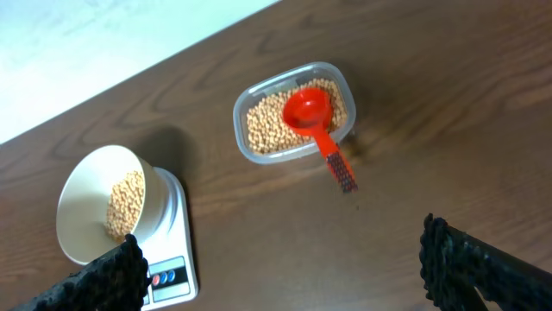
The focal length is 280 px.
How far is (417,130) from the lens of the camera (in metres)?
0.375

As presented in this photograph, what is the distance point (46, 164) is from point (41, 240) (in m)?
0.172

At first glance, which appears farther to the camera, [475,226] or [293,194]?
[293,194]

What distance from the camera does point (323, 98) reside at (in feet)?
1.187

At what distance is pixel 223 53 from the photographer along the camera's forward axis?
0.538 meters

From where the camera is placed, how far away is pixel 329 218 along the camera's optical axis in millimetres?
381

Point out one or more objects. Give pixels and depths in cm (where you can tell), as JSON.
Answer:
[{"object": "red scoop", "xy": [308, 111], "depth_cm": 37.5}, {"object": "clear tub", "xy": [243, 142]}]

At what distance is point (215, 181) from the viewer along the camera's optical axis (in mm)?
459

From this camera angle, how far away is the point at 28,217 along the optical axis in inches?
23.36

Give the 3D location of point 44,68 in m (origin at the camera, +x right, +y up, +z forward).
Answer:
(-0.447, 0.166, 0.541)

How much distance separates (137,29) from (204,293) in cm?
47.2

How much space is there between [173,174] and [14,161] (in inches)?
19.17

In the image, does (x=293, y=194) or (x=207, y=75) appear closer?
(x=293, y=194)

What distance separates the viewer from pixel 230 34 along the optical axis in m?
0.546

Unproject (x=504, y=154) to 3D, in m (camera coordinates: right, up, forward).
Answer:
(0.277, 0.000, 0.333)

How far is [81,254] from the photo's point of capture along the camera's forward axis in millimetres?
391

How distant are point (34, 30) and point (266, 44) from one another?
392 mm

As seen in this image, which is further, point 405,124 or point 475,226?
point 405,124
